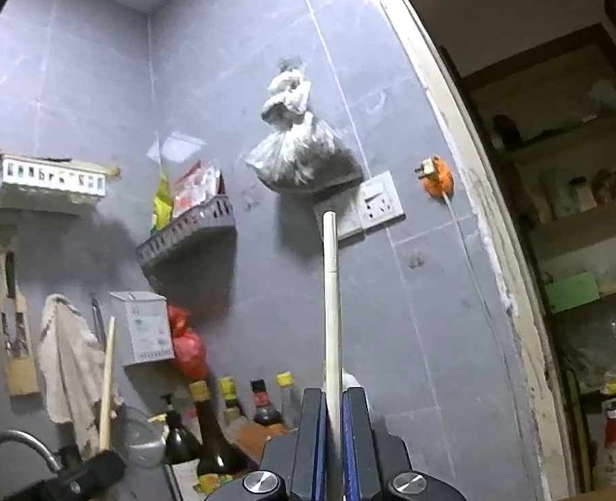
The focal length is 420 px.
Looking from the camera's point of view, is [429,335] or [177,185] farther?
[177,185]

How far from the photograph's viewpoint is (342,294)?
31.31 inches

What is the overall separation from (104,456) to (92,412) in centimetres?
63.6

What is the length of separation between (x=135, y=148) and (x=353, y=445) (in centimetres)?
118.4

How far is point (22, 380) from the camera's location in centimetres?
63.9

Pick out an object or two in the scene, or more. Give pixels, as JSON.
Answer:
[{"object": "pale utensil handle", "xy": [330, 313]}]

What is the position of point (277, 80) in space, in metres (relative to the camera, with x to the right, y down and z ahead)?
(-0.066, -0.359, 0.834)

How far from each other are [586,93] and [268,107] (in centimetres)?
170.5

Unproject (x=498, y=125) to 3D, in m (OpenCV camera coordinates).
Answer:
(0.917, -0.630, 1.846)

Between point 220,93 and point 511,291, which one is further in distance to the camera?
point 220,93

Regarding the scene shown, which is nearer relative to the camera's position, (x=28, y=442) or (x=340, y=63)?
(x=28, y=442)

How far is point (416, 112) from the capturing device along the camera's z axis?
73.9 centimetres

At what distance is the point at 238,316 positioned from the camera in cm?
94.1

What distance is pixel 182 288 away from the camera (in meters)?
1.053

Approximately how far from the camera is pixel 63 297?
2.564 feet

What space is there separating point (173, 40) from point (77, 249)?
0.772 m

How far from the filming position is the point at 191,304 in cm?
103.0

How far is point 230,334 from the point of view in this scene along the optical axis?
952 millimetres
